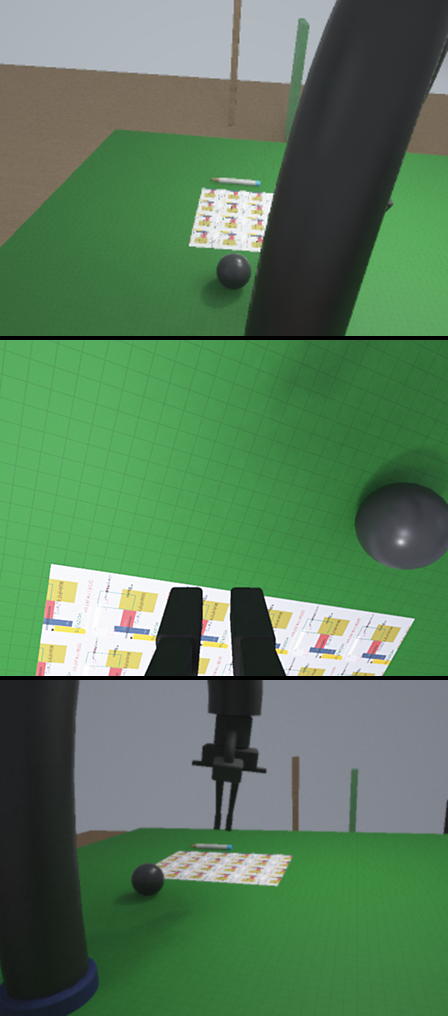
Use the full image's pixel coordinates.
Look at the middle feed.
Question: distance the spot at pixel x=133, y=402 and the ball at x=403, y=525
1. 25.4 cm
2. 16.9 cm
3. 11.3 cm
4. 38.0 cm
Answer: 2.

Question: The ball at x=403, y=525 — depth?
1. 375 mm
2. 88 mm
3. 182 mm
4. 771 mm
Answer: 3.

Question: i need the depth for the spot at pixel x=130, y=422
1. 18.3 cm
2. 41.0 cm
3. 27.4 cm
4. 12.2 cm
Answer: 1.

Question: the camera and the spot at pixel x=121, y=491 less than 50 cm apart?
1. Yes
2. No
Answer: 1.

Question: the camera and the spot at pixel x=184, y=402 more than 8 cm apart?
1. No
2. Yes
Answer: 2.

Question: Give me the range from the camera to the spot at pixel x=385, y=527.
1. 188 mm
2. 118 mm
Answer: 1.

